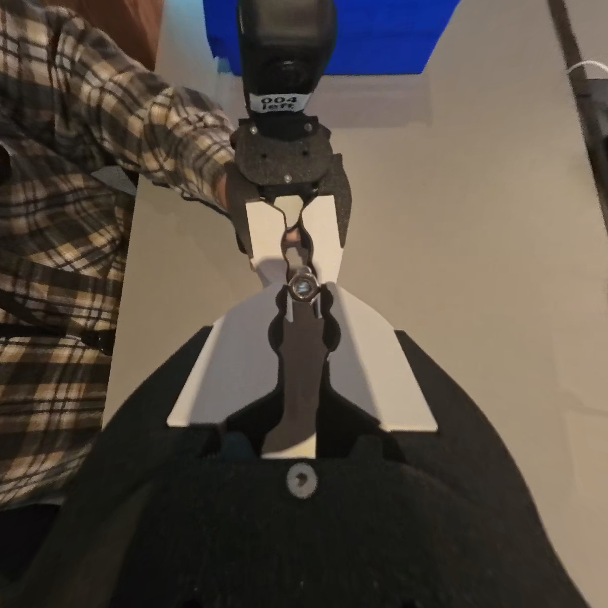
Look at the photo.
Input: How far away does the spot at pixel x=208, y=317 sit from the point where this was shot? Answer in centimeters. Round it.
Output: 29 centimetres
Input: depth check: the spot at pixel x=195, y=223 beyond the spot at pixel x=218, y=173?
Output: yes
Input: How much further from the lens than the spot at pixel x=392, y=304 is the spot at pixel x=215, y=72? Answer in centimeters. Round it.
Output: 7 centimetres
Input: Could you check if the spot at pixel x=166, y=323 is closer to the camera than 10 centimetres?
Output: no
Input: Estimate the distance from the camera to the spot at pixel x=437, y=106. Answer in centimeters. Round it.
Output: 35 centimetres
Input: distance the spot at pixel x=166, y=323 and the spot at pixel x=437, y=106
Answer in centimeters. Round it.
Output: 45 centimetres
